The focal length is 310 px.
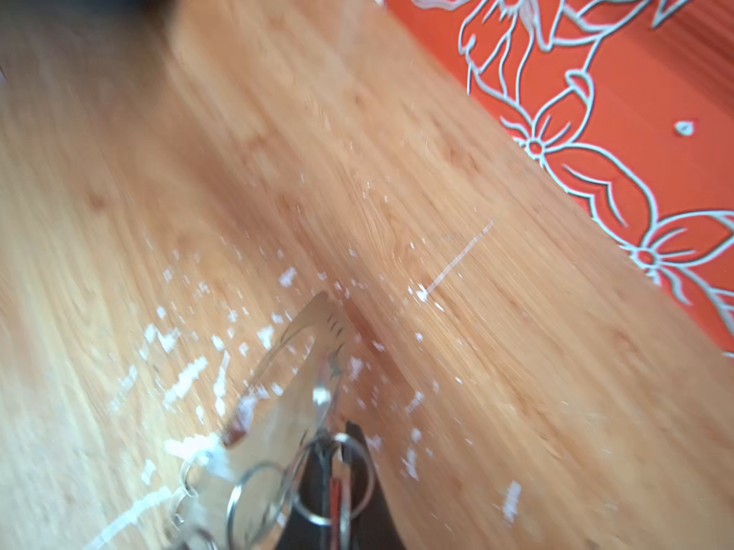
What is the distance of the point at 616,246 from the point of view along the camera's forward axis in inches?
20.00

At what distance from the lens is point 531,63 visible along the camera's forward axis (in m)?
0.526

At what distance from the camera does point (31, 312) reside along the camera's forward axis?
0.197 metres

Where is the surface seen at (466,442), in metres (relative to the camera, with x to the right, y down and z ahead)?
(0.084, 0.134, 0.275)

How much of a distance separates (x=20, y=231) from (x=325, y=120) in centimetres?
33.0

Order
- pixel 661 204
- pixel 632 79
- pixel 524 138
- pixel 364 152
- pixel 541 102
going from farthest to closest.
pixel 524 138 → pixel 541 102 → pixel 661 204 → pixel 632 79 → pixel 364 152

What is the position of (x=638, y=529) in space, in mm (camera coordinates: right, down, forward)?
(236, 209, 299)

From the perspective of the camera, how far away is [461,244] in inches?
15.28

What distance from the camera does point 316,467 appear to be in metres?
0.076

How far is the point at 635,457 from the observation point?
335 millimetres

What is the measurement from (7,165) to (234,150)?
191 millimetres

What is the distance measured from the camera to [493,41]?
21.67 inches

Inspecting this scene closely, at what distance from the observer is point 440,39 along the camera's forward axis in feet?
2.000

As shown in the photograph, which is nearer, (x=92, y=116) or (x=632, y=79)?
(x=92, y=116)

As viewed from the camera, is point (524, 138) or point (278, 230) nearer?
point (278, 230)

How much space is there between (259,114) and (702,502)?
60.6cm

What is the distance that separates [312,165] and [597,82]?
44.3cm

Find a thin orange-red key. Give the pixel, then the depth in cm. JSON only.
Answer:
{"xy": [334, 498], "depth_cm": 7.3}
